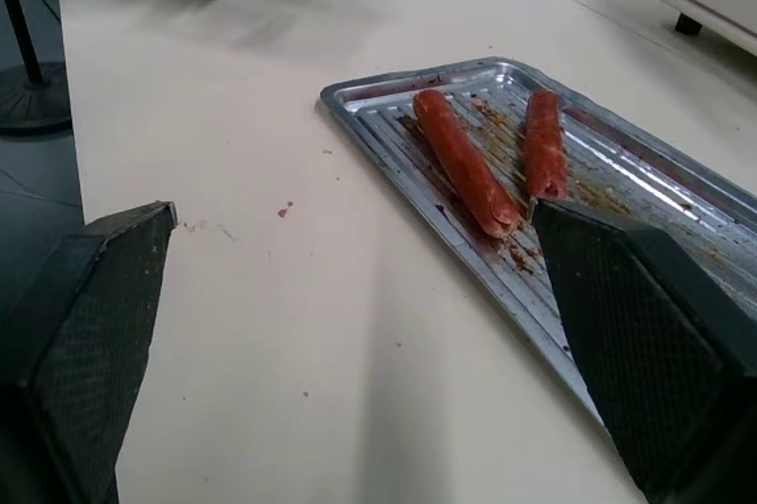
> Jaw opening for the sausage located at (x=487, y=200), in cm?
1.7 centimeters
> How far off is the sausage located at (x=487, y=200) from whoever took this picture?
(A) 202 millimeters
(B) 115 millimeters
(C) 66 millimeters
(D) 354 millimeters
A
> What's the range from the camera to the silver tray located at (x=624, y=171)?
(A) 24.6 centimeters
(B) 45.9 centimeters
A
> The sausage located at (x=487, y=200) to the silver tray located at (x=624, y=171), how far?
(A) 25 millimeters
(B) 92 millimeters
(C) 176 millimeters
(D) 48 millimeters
B
